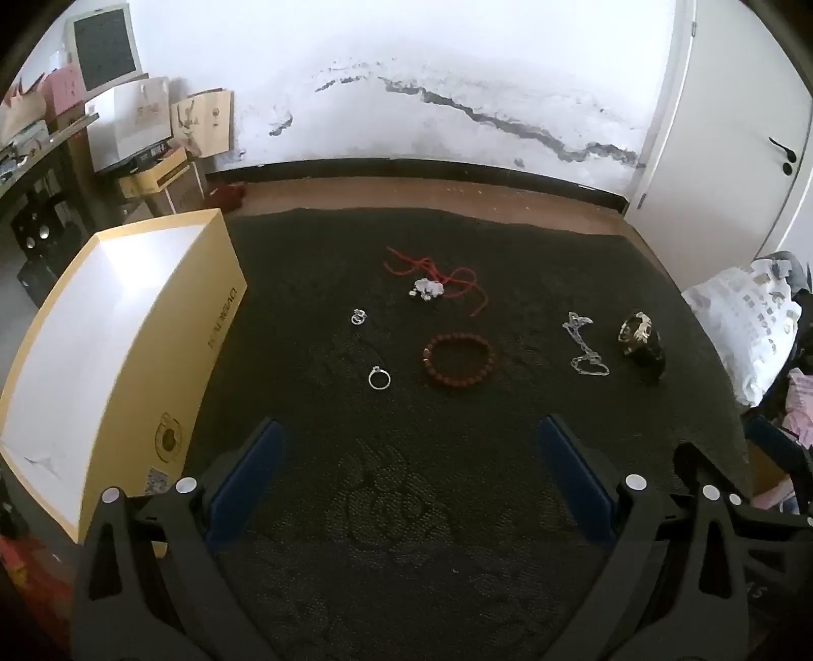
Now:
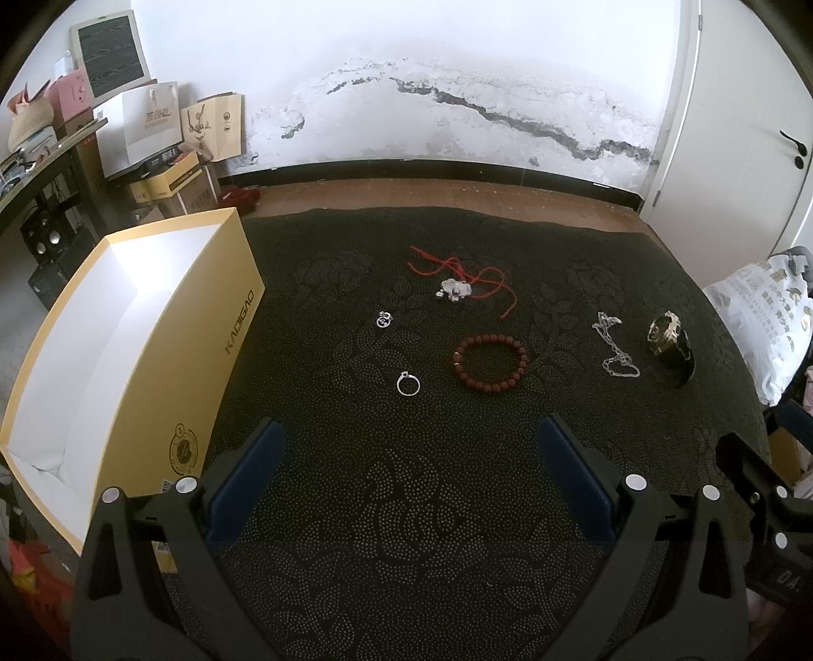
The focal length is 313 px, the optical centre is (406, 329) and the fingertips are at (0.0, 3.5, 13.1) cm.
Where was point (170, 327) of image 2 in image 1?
[157, 323]
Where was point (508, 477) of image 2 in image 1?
[475, 468]
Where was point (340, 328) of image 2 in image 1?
[317, 325]
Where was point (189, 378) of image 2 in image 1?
[174, 370]
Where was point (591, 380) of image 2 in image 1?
[559, 378]
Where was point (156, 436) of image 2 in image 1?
[143, 427]
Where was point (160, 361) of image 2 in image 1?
[148, 355]
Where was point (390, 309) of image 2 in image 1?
[364, 307]
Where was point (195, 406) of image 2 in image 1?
[179, 398]
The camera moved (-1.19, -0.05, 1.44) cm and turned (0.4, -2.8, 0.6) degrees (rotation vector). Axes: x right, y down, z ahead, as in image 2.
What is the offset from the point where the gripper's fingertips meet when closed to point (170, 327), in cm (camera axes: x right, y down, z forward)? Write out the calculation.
Same point in image 1: (157, 323)
Lens distortion: too large to triangulate
Estimated depth ≈ 17.1 cm
Right of the camera ≈ -16.3 cm
Down from the camera ≈ -0.1 cm
Offset = (right, down, depth) - fingertips = (-16.3, -0.1, 17.1) - (0.0, 3.5, 13.1) = (-16.3, -3.6, 4.0) cm
Would closing now pinch that exact spot? no
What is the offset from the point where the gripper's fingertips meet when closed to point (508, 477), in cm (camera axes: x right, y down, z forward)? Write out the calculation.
Same point in image 1: (475, 468)
Lens distortion: too large to triangulate
Estimated depth ≈ 20.8 cm
Right of the camera ≈ 7.7 cm
Down from the camera ≈ 11.1 cm
Offset = (right, down, depth) - fingertips = (7.7, 11.1, 20.8) - (0.0, 3.5, 13.1) = (7.7, 7.6, 7.7) cm
Would closing now pinch that exact spot? no
